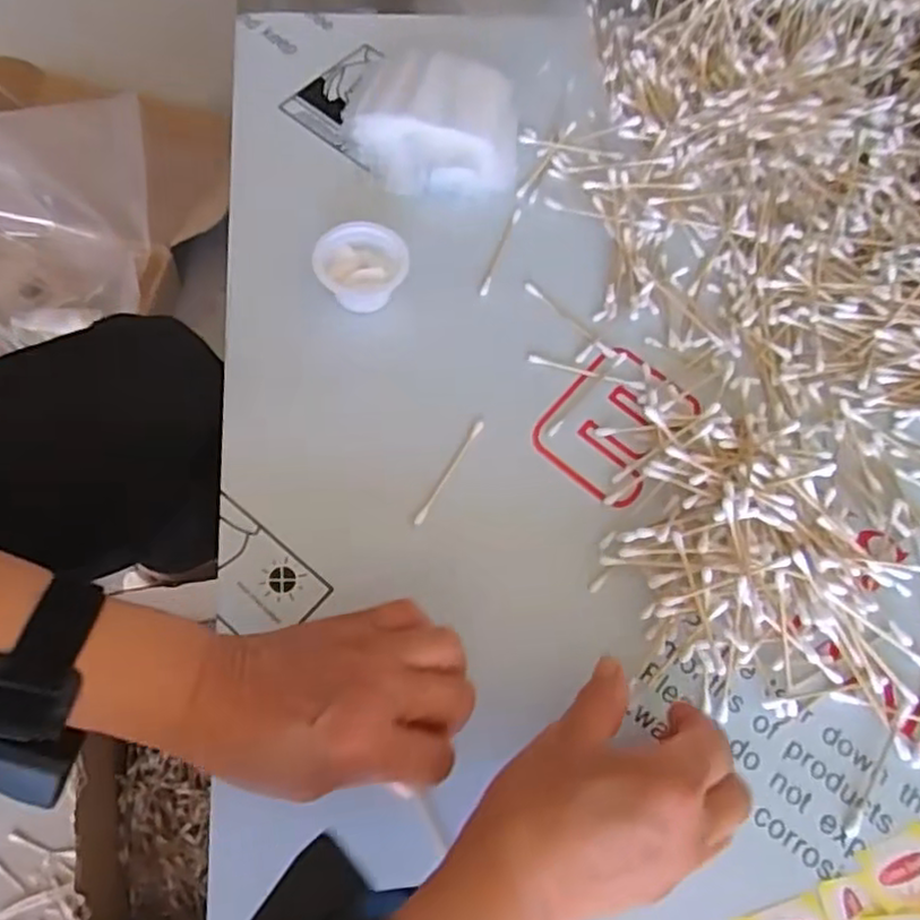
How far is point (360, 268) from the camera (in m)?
0.431
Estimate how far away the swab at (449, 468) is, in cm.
41.2
